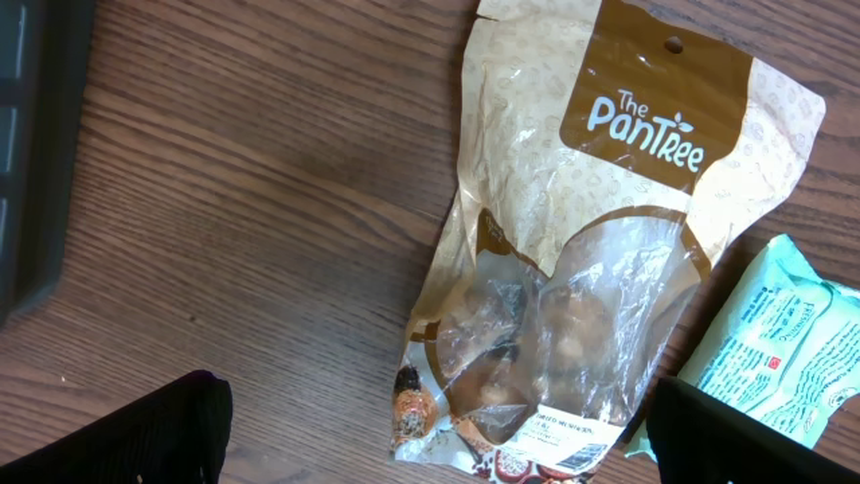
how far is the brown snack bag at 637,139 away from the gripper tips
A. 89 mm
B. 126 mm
B
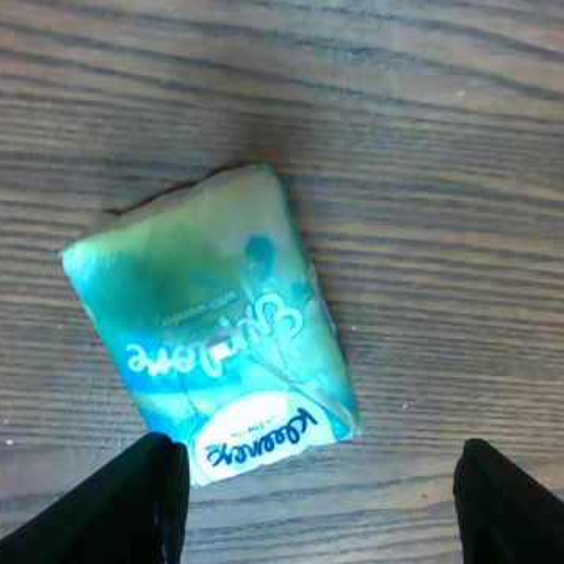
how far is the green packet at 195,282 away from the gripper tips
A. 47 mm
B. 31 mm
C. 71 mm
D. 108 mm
A
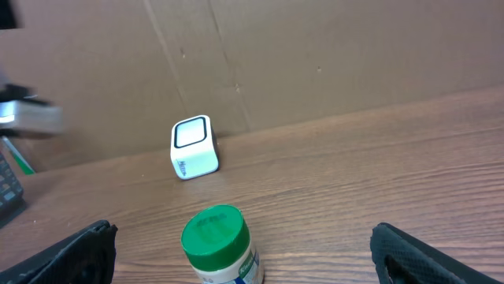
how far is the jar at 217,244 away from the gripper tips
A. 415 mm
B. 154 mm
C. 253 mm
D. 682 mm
B
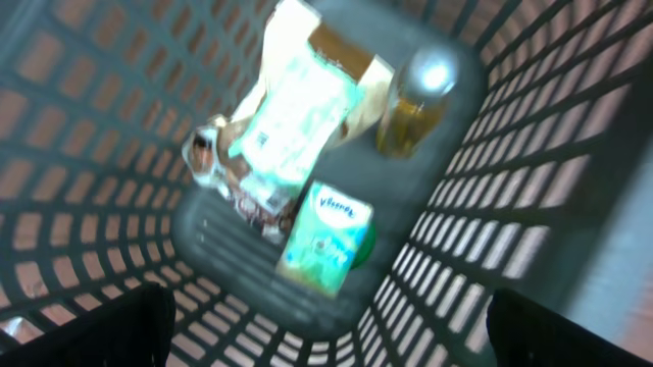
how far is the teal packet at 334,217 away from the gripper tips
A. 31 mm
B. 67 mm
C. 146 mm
C
